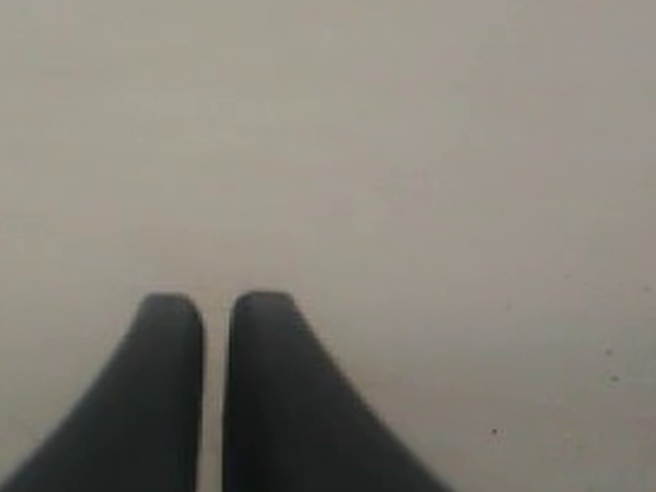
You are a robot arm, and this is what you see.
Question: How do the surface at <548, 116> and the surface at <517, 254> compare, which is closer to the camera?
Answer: surface at <517, 254>

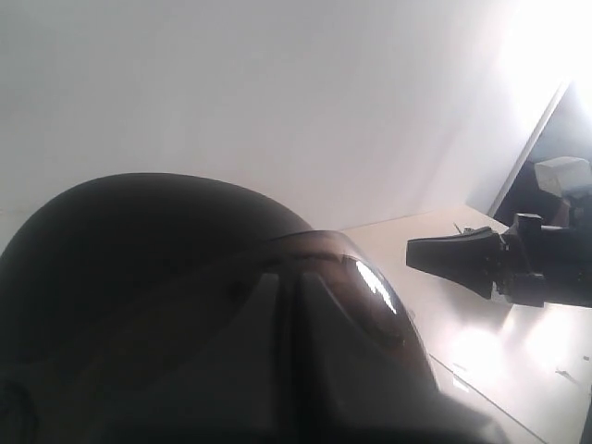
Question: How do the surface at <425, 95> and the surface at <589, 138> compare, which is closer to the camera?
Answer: surface at <425, 95>

